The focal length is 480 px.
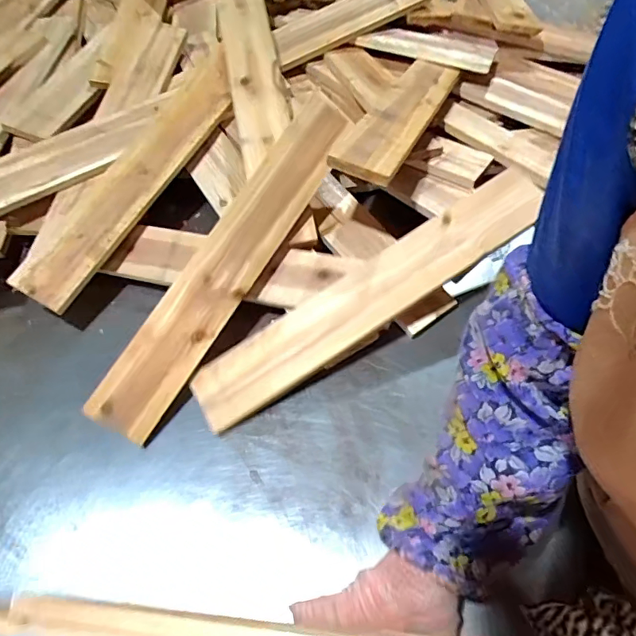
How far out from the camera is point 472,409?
37.2 centimetres

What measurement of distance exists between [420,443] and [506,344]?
0.241 m

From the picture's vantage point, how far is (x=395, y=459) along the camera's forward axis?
54.0cm

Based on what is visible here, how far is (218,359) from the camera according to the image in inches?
23.22

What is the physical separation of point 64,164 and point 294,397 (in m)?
0.490

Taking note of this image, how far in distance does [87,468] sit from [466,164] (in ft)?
2.147

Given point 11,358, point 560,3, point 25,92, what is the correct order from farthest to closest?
point 560,3, point 25,92, point 11,358

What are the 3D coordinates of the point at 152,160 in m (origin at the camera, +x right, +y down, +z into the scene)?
(-0.242, -0.229, 0.698)

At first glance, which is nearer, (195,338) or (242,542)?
(242,542)

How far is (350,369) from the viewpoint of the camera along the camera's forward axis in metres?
0.611

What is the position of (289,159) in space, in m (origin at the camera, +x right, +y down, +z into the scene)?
(-0.037, -0.208, 0.627)

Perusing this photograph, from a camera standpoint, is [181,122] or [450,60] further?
[450,60]

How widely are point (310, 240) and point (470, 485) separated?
384 millimetres

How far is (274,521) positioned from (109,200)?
48.3cm

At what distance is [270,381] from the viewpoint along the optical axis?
571 mm

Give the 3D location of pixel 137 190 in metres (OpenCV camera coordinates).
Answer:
(-0.258, -0.183, 0.686)

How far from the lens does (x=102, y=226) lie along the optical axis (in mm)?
658

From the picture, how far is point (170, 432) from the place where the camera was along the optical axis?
572 mm

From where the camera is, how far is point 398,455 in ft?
1.775

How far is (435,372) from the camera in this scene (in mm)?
591

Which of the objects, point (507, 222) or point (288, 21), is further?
point (288, 21)

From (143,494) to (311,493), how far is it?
0.191m

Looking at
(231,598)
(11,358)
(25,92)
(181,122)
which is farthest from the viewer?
(25,92)
